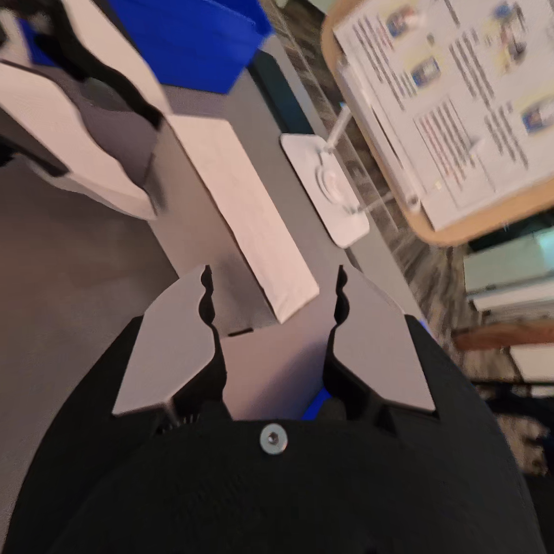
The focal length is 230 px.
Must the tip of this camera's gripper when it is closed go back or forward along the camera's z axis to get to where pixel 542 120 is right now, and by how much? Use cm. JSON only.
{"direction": "forward", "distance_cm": 10.6}

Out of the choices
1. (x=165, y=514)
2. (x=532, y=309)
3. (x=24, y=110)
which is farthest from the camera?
(x=532, y=309)

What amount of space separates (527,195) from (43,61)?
513 mm

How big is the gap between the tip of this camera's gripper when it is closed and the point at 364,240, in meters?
0.397

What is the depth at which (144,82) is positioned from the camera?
15.2 centimetres

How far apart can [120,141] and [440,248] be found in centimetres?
413.8

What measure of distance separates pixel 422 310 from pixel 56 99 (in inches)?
108.16

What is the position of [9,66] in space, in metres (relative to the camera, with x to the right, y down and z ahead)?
(-0.111, -0.087, 0.096)

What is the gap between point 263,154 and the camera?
36.7 cm

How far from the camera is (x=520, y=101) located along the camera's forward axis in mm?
254

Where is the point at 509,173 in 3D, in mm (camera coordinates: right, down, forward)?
(272, -121, 273)

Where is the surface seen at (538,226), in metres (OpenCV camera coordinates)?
(4.463, -0.854, 3.966)

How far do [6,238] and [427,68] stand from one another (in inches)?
17.37

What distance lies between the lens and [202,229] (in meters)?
0.169

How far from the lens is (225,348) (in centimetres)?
23.5

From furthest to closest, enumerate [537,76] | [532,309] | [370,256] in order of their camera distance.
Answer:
[532,309] > [370,256] > [537,76]

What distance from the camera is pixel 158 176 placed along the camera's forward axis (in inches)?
6.96

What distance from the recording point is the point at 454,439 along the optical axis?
0.054 meters

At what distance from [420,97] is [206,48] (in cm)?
26.0

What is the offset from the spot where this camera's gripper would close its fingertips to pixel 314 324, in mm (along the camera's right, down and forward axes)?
(53, 73, 177)

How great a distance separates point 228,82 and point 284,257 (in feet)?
1.036

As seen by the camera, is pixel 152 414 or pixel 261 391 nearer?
pixel 152 414

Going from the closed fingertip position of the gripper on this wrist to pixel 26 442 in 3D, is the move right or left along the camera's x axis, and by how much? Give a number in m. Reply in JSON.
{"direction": "left", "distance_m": 0.150}

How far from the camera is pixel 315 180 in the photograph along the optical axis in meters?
0.434

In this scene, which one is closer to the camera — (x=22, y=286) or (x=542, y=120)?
(x=22, y=286)

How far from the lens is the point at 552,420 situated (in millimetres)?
1684

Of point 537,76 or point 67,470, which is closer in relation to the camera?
point 67,470
